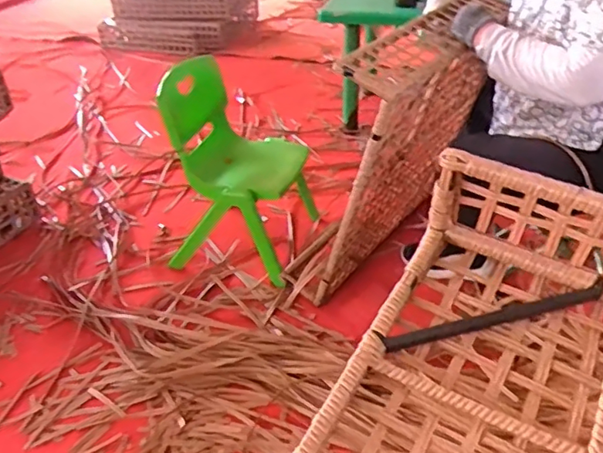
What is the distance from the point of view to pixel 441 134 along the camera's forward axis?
142.3cm

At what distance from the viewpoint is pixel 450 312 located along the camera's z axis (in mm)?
649

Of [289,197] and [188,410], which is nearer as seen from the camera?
[188,410]

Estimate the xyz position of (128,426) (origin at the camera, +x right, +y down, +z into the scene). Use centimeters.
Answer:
(-34.1, 39.4, 111.2)

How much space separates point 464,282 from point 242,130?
146.3 cm

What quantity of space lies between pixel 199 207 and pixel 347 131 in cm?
74.9

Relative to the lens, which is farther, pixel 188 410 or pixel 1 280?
pixel 1 280

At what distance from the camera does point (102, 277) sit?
4.602ft

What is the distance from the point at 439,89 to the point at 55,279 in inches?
40.34

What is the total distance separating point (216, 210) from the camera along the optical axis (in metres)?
1.388

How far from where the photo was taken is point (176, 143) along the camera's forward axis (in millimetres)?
1382

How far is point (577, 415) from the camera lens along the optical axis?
54.7cm

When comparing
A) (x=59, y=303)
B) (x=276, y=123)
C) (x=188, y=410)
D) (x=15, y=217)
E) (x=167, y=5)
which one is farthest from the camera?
(x=167, y=5)

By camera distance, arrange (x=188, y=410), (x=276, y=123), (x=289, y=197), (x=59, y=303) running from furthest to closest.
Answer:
(x=276, y=123) > (x=289, y=197) > (x=59, y=303) > (x=188, y=410)

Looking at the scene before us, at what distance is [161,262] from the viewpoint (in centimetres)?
147.7

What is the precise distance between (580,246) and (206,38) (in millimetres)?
2258

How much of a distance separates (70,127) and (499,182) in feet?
5.298

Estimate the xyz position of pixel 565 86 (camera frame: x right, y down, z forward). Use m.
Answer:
(0.493, -0.262, 1.057)

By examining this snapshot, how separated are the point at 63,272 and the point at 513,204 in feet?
3.765

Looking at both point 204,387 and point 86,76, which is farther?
point 86,76

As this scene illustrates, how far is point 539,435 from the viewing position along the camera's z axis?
21.02 inches

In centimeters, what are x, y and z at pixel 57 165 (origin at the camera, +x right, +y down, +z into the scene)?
(-72.0, -18.0, 166.4)

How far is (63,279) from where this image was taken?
4.575 ft
